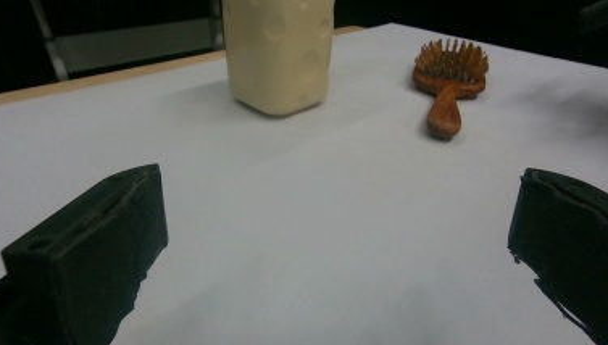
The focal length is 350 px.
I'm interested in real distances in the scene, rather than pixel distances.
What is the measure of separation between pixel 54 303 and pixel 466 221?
22.2 centimetres

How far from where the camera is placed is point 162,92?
1.262 ft

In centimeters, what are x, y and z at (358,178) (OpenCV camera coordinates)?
(4.1, 0.4, 26.0)

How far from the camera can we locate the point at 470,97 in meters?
0.398

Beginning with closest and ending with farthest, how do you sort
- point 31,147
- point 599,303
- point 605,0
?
1. point 599,303
2. point 31,147
3. point 605,0

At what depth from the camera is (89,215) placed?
6.5cm

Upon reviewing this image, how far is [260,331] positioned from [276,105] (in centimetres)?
21.2

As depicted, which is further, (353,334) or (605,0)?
(605,0)

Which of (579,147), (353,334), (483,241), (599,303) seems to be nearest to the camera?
(599,303)

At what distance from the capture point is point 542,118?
35.8 cm

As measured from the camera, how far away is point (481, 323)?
16.6 cm

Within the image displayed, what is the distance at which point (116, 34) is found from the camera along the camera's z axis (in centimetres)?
155.1

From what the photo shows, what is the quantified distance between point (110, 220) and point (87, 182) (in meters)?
0.211

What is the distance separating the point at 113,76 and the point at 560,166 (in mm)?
513

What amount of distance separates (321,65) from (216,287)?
0.232 metres

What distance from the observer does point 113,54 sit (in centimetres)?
158.5

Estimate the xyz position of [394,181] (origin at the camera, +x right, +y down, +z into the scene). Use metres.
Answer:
(0.066, 0.006, 0.258)

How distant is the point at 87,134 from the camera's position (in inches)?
11.91

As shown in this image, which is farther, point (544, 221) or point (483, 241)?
point (483, 241)

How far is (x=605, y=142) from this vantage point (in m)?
0.318

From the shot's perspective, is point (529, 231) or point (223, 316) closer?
point (529, 231)

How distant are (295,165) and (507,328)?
16.7cm

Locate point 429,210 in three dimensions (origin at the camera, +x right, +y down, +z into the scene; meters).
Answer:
(0.084, 0.025, 0.233)
